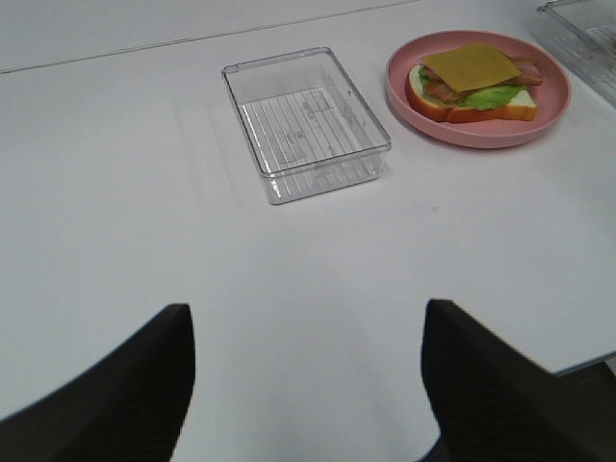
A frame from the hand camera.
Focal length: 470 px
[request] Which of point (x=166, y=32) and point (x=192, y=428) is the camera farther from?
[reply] point (x=166, y=32)
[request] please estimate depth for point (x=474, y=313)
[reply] 39.4 cm
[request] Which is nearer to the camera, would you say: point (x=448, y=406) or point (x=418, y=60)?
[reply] point (x=448, y=406)
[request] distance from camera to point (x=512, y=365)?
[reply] 8.6 cm
